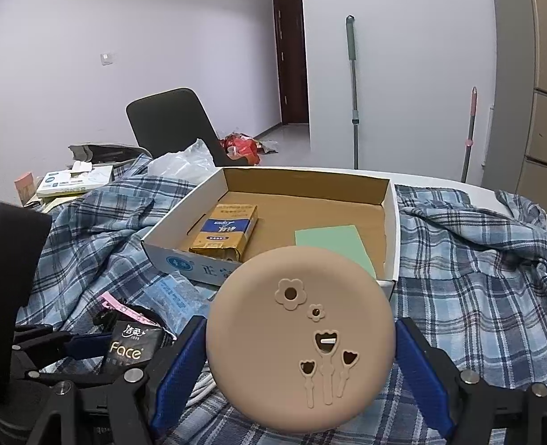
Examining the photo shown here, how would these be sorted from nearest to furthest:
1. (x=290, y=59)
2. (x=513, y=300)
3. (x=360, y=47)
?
(x=513, y=300) → (x=360, y=47) → (x=290, y=59)

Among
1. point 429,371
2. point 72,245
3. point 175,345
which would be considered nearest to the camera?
point 429,371

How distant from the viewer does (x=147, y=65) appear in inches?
68.53

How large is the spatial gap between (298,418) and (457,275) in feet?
0.74

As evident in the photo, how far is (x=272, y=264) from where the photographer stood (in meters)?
0.11

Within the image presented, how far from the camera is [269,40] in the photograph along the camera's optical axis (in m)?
3.41

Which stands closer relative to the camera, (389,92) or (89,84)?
(389,92)

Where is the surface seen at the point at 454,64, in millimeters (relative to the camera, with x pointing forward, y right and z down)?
(931, 819, -776)

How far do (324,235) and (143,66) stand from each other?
2152 mm

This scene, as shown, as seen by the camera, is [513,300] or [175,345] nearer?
[175,345]

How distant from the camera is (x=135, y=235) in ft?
1.09

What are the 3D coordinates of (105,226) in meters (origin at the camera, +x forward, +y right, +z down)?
(0.345, -0.244, 0.000)

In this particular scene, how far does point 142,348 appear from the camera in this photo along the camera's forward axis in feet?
0.56

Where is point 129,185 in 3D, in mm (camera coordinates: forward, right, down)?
(371, -217, -59)

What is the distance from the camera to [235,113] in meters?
3.04

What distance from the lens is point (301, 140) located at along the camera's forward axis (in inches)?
134.57

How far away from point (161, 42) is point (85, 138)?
1.04 m

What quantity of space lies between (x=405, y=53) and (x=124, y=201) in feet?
4.30

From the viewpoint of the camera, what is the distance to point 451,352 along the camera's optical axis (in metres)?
0.16

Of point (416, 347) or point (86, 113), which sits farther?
point (86, 113)

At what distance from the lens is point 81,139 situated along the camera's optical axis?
4.536 ft

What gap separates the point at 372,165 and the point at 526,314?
130.4 cm

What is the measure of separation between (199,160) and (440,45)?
123.0cm
